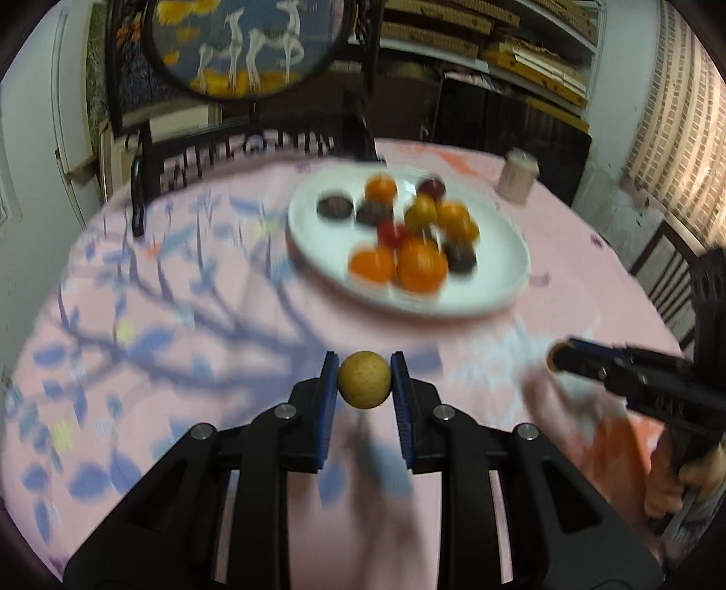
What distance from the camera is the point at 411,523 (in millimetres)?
117

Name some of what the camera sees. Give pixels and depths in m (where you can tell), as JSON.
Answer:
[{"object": "round painted screen", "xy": [230, 46]}, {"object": "small round tan fruit", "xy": [364, 381], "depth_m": 0.109}, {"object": "pale cup", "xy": [517, 175], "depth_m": 0.406}, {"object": "white oval plate", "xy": [495, 291]}]

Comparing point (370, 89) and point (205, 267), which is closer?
point (205, 267)

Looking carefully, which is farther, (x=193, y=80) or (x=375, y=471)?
(x=193, y=80)

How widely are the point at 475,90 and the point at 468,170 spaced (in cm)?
70.9

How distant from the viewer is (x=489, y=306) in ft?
0.660

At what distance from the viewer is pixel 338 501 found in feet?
0.407

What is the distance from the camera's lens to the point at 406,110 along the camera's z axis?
0.996m

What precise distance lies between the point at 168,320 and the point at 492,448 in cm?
23.8

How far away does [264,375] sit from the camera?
0.172 metres

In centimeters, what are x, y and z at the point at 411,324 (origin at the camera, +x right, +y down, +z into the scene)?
(3.9, 3.0, 22.2)

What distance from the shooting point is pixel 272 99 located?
0.320 m

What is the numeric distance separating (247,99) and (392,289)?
1.073ft

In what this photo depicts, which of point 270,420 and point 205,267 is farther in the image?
point 205,267

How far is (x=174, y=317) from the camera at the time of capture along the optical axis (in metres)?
0.194

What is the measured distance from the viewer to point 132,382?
147 mm

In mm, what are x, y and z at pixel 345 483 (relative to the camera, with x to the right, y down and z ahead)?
(-11, 113, 133)

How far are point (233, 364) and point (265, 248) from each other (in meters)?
0.127
